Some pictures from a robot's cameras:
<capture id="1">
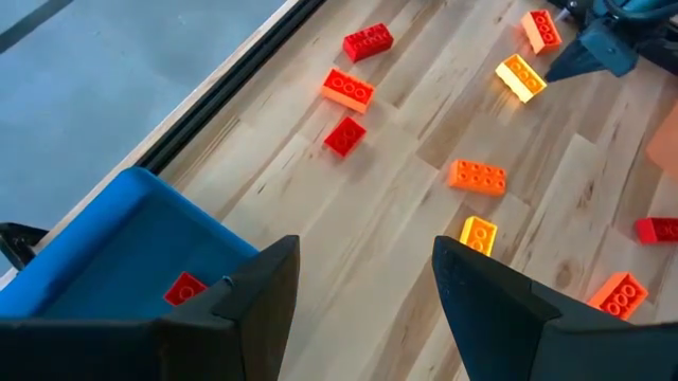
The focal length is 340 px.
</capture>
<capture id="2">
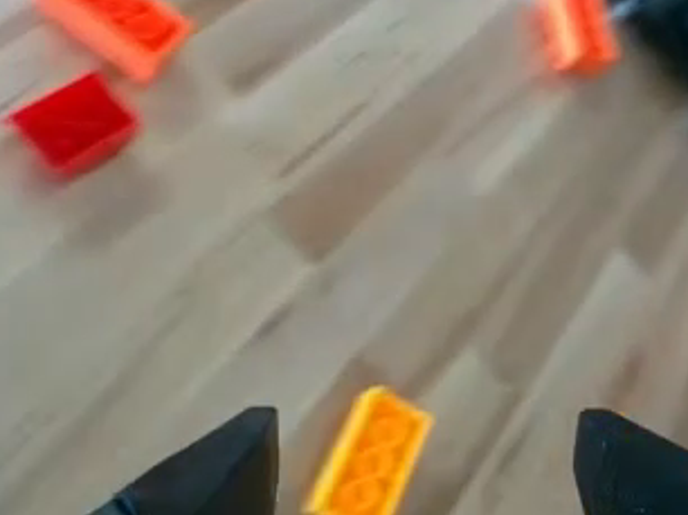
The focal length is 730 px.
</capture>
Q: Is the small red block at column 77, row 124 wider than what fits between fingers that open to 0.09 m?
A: no
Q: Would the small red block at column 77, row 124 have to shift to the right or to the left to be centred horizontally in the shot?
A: right
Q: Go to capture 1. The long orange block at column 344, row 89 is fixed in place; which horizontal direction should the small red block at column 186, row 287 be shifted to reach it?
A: right
